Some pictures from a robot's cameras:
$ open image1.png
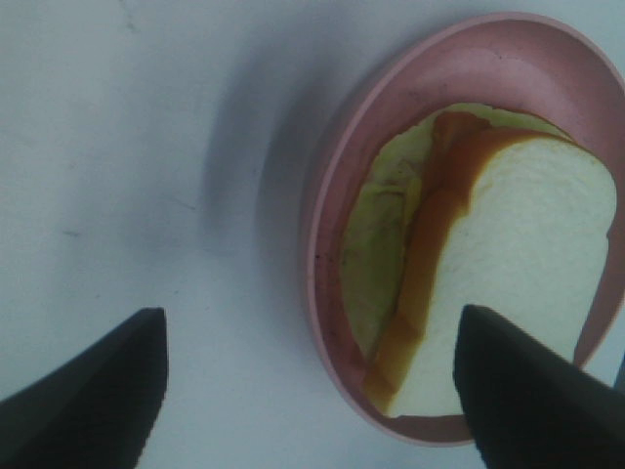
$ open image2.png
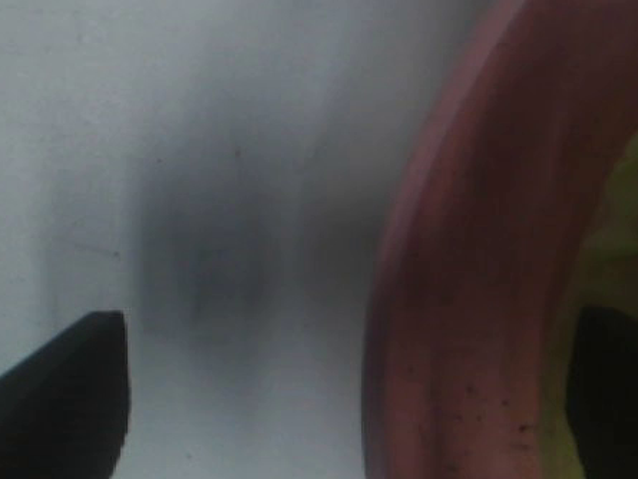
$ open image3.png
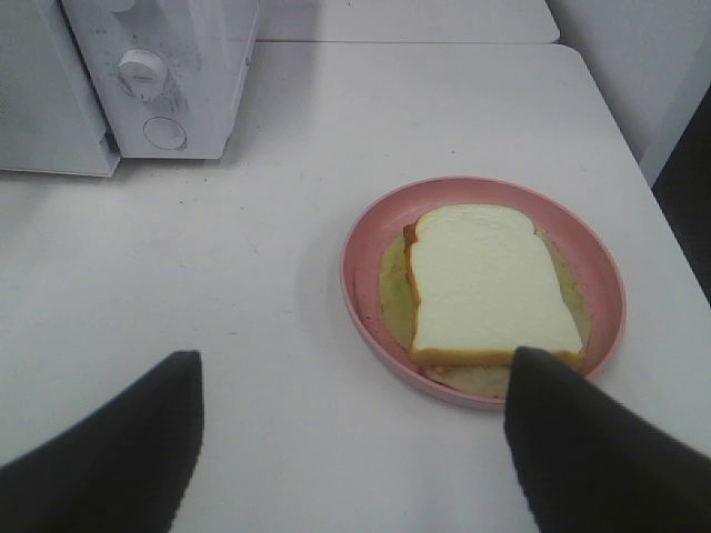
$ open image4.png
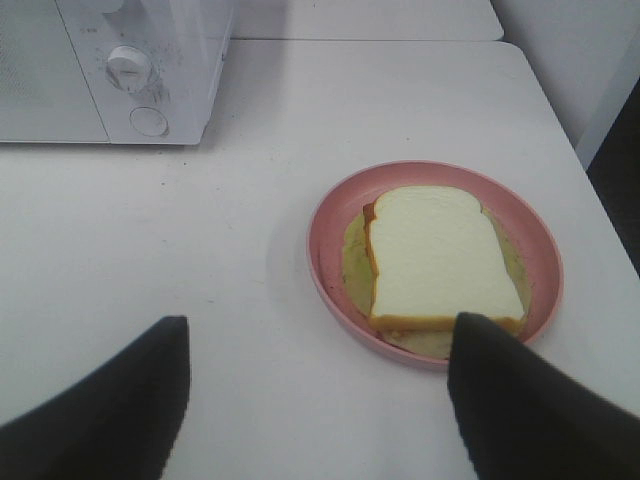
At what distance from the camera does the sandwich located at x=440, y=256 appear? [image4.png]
38.3 centimetres, roughly.

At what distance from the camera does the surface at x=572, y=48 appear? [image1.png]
Somewhere near 23.4 centimetres.

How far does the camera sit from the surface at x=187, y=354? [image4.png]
11.8 centimetres from the camera.

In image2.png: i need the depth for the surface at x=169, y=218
The camera is 13.7 centimetres from the surface at x=169, y=218.

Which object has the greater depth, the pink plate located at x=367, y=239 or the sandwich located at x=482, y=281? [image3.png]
It would be the pink plate.

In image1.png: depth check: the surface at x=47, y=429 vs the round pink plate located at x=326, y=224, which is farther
The round pink plate located at x=326, y=224, I'd say.

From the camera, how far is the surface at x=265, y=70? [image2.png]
Somewhere near 13.0 centimetres.

